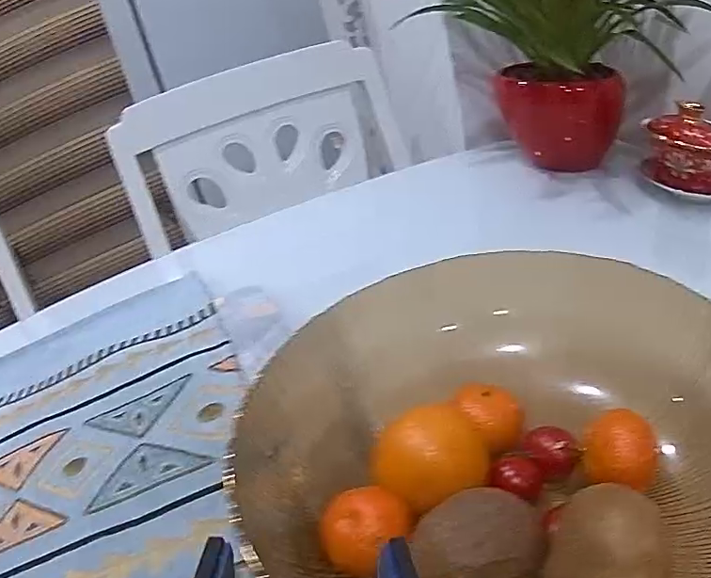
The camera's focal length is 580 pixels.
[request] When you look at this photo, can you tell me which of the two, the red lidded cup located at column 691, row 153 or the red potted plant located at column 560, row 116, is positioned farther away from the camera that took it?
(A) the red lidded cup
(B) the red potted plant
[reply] B
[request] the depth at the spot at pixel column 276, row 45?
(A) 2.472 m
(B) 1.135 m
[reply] B
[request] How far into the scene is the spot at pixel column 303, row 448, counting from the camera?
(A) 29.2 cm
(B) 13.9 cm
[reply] A
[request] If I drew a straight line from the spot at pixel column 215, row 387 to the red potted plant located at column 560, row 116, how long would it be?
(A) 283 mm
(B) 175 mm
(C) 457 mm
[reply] C
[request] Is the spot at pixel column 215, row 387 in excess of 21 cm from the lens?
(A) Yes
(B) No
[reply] A
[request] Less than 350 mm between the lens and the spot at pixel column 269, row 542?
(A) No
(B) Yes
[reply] B
